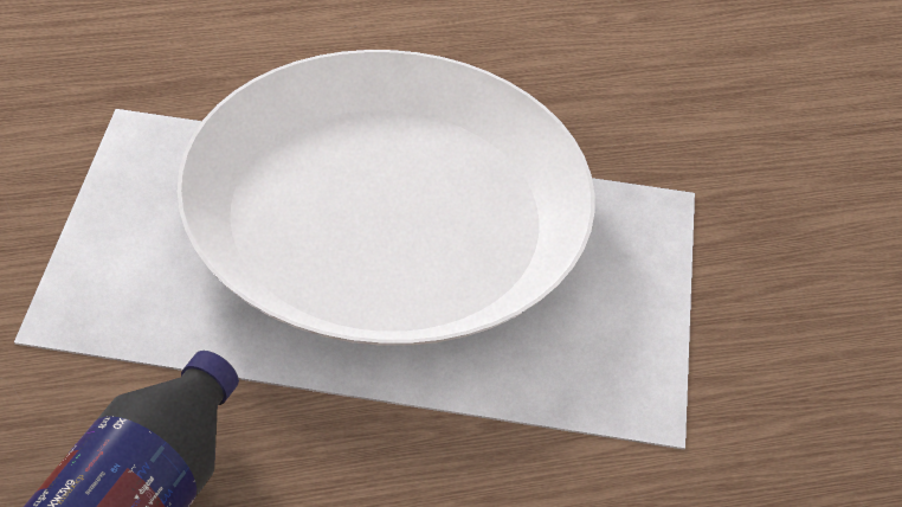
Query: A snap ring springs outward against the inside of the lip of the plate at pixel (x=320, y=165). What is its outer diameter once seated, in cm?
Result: 26 cm.
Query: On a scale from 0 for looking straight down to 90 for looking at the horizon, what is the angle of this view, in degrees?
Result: 43 deg.
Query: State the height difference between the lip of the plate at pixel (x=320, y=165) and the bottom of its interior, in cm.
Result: 3 cm.
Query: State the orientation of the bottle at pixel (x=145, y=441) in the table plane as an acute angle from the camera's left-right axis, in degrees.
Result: 64 deg.
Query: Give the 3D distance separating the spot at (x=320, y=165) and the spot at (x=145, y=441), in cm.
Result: 29 cm.
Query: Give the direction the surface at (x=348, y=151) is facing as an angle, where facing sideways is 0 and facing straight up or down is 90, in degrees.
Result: 90 deg.
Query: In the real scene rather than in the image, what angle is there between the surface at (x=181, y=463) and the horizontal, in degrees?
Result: 54 deg.
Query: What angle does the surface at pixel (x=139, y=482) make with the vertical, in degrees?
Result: 57 deg.
